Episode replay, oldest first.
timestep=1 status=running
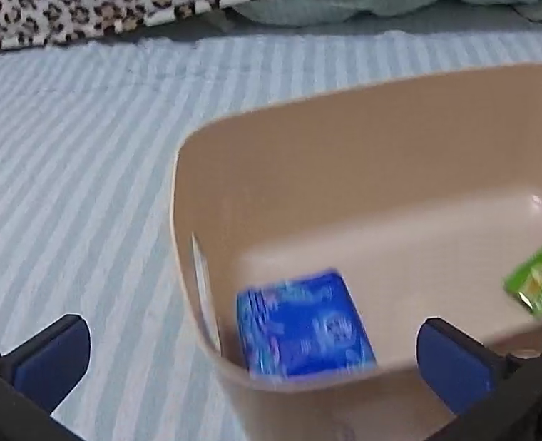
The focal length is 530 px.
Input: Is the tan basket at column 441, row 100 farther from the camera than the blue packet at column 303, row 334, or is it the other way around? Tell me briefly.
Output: The tan basket is further.
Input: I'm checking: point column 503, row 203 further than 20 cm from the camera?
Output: Yes.
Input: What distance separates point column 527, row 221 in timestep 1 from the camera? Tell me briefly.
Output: About 38.6 cm.
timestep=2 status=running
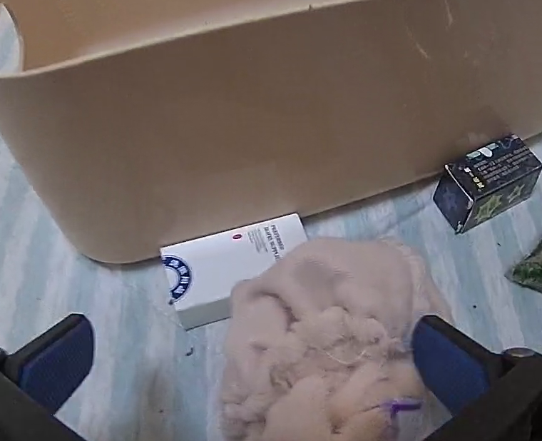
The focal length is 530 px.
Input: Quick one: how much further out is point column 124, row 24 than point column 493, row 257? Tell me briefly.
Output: The gap is 9.4 cm.
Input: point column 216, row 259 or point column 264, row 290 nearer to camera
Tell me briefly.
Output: Point column 264, row 290 is nearer the lens.
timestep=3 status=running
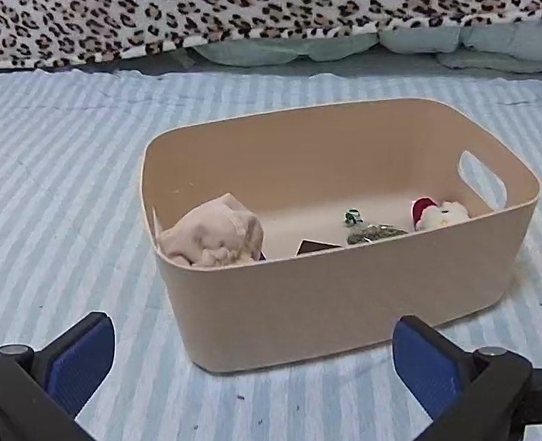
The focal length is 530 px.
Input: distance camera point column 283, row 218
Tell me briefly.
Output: It's roughly 53.9 cm from the lens.
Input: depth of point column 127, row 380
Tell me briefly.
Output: Close to 37.8 cm.
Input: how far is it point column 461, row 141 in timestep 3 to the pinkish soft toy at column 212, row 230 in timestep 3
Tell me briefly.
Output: Looks like 26.8 cm.
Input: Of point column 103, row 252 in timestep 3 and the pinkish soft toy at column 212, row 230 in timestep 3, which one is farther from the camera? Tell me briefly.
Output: The more distant is point column 103, row 252 in timestep 3.
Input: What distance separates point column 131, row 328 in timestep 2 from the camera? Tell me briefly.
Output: Roughly 21.4 cm from the viewpoint.
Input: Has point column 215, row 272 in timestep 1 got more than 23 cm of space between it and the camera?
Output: Yes.
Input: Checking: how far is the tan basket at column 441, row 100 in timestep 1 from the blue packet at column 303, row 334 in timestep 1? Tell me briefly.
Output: roughly 18.8 cm
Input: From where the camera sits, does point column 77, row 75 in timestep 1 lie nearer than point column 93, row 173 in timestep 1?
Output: No.
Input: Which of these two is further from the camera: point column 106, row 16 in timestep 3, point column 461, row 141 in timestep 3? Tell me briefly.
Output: Point column 106, row 16 in timestep 3, it's more distant.
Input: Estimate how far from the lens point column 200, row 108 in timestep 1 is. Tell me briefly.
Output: Roughly 54.2 cm.
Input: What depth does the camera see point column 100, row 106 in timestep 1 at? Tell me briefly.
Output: 56.7 cm from the camera.
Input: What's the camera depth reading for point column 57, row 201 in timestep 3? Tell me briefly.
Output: It's 54.7 cm away.
